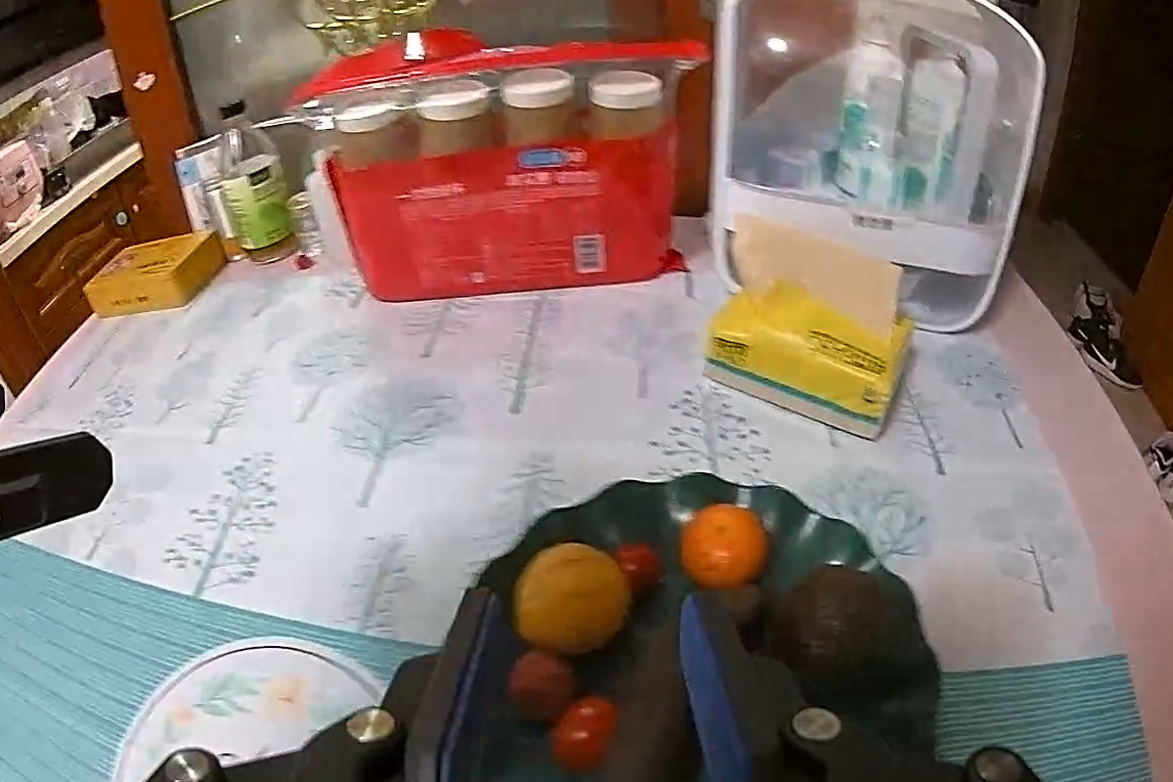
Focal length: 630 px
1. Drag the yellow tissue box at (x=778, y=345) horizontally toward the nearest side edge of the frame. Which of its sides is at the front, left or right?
Right.
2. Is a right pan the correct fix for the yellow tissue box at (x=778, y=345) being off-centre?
Yes.
